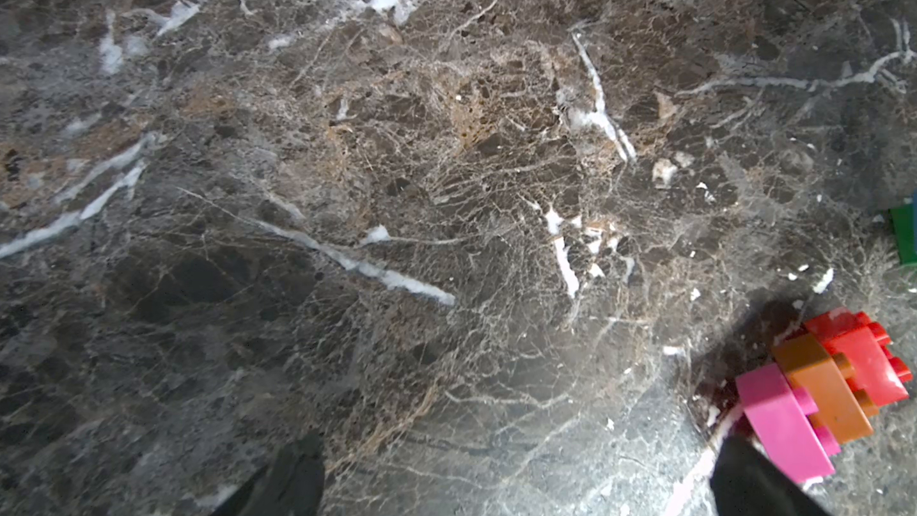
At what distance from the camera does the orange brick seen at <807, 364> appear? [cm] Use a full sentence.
The orange brick seen at <807, 364> appears at a camera distance of 18.1 cm.

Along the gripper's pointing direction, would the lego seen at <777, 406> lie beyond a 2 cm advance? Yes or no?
Yes

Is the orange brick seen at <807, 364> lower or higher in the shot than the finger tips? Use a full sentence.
In the shot, the orange brick seen at <807, 364> appears higher than the finger tips.

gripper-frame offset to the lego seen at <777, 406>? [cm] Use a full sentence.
In the gripper frame, the offset from the fingertips to the lego seen at <777, 406> is 10.9 cm to the right, 5.6 cm down and 6.0 cm forward.

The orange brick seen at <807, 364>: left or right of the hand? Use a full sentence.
From the hand's current position, the orange brick seen at <807, 364> is to the right.

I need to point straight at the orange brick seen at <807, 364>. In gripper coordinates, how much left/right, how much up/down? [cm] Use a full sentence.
The in-plane displacement from the gripper axis to the orange brick seen at <807, 364> amounts to 12.5 cm to the right and 4.7 cm down.

